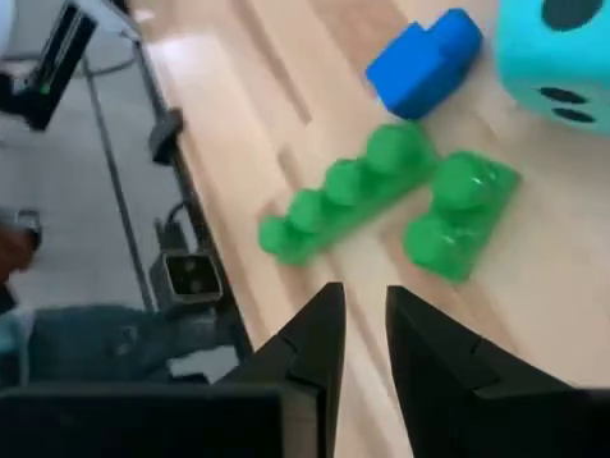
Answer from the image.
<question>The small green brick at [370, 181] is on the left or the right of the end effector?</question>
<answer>right</answer>
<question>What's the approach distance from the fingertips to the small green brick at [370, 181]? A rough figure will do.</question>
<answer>13 centimeters</answer>
